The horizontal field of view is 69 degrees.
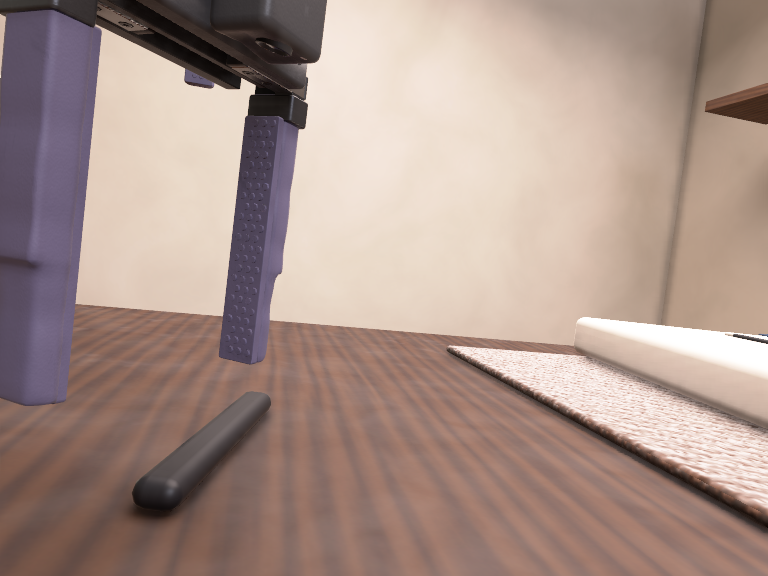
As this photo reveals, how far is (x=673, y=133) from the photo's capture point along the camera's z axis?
6.826 feet

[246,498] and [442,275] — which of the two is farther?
[442,275]

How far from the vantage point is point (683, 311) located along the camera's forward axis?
2028mm

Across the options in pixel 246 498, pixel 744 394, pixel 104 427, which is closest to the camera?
pixel 246 498

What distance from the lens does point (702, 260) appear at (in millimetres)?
1967

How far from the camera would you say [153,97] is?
166.3 cm

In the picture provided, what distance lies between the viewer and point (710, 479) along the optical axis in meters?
0.274

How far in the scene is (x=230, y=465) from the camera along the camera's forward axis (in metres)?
0.246

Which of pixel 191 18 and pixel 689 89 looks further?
pixel 689 89

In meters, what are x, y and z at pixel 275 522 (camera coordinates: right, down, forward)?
(-0.039, 0.083, 0.200)

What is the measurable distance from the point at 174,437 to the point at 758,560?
25.2 cm

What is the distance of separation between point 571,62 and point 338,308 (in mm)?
1179

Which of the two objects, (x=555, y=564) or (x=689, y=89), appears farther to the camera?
(x=689, y=89)

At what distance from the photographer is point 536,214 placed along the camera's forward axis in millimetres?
1978

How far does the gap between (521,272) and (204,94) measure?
3.897 feet

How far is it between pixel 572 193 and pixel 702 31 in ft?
2.598

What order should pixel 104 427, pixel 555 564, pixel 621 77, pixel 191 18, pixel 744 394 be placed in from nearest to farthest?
1. pixel 191 18
2. pixel 555 564
3. pixel 104 427
4. pixel 744 394
5. pixel 621 77

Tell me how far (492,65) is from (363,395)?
1.755m

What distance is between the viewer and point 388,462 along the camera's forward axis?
272mm

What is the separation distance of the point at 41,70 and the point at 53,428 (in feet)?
0.625

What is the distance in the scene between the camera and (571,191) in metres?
2.003

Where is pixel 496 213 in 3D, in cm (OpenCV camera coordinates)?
(38.8, -25.7, 194.3)

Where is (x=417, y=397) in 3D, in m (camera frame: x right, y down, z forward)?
(0.024, 0.080, 0.409)
